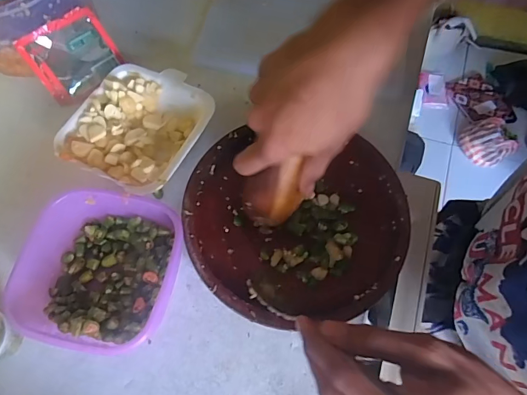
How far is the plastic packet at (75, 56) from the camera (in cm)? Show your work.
Edges: (27, 34), (80, 105)
True size ≈ 9.6 cm
Size in pixels = sqrt((80 - 27)^2 + (105 - 34)^2) = 89 px
Focal length ≈ 400 px
Depth = focal length * true size / size in pixels = 400 * 9.6 / 89 = 43.1 cm
